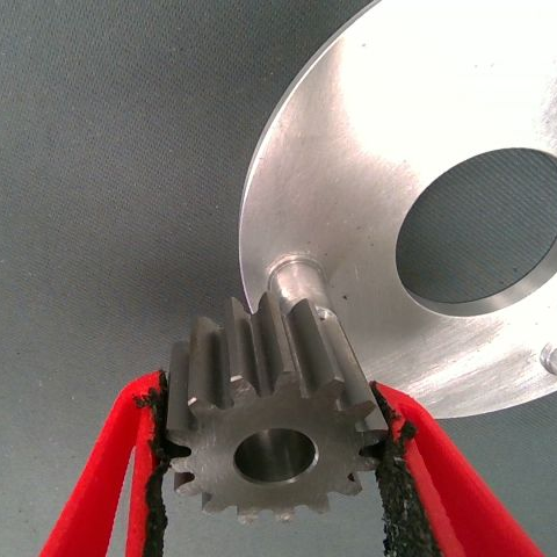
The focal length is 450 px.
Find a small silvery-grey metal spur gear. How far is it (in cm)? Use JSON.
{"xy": [274, 412], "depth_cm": 7.6}
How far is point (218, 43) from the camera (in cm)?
10.3
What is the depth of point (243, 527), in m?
0.199
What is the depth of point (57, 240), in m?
0.127
